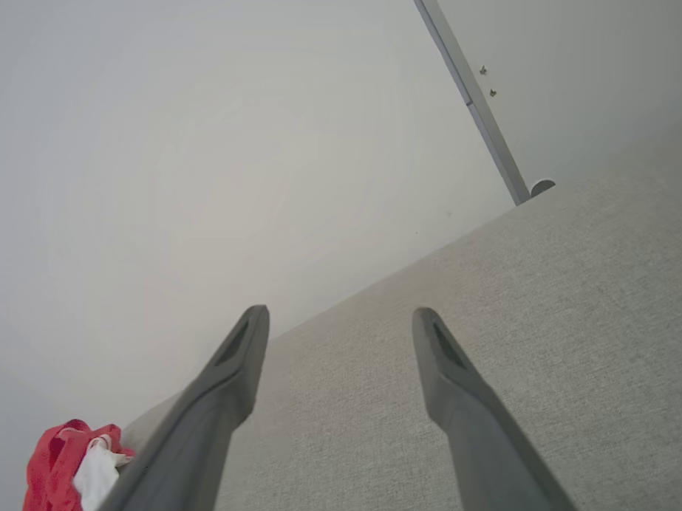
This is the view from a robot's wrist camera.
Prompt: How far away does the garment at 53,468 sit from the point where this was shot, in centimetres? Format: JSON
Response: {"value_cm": 44.2}

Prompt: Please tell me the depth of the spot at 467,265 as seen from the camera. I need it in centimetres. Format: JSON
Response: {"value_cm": 37.0}

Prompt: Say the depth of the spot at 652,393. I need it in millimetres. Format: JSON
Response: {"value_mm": 178}

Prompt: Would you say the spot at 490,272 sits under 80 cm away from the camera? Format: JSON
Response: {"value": true}

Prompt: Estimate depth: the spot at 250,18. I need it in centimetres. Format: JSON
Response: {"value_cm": 54.2}

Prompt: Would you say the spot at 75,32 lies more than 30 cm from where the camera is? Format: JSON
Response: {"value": true}

